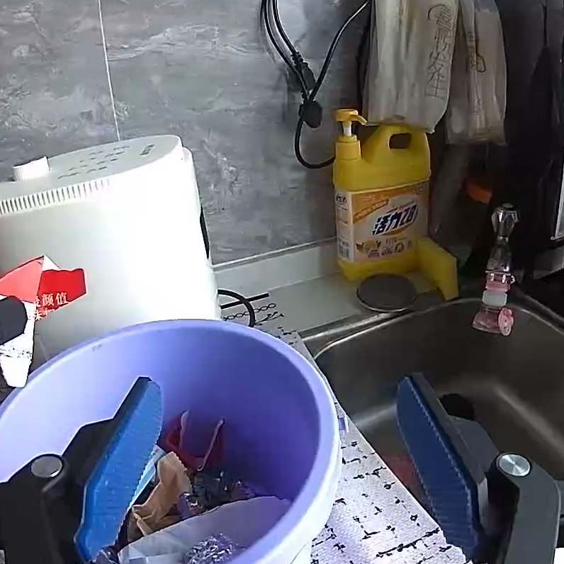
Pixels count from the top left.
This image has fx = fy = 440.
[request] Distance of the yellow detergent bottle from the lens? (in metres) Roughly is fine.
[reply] 0.56 metres
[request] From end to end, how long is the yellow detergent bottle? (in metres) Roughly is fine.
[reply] 0.21 metres
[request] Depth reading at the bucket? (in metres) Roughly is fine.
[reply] 0.29 metres
